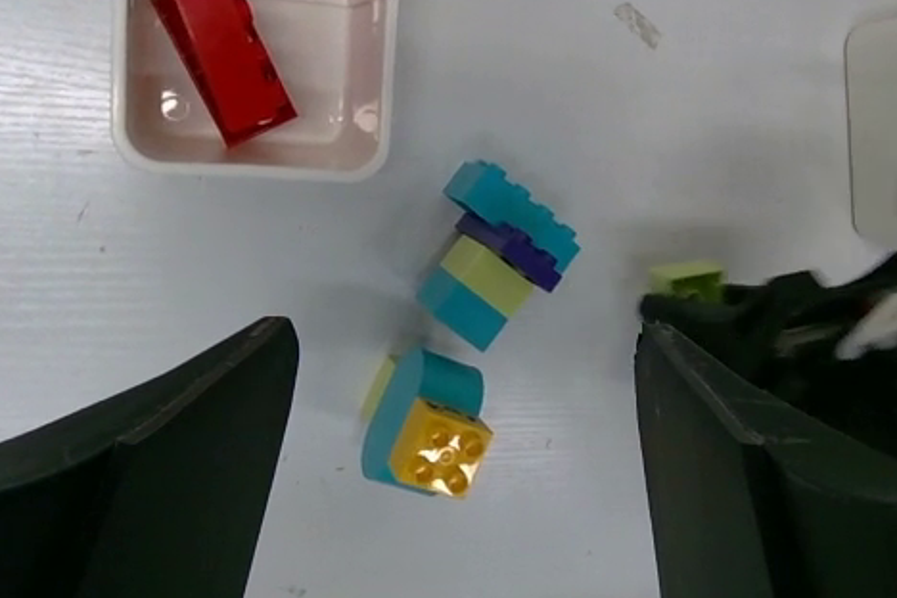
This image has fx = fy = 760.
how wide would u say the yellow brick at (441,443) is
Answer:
3.5 cm.
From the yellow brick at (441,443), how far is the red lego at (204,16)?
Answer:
18.6 cm.
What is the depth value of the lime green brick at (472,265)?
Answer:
33.0 cm.
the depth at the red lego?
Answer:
26.7 cm.
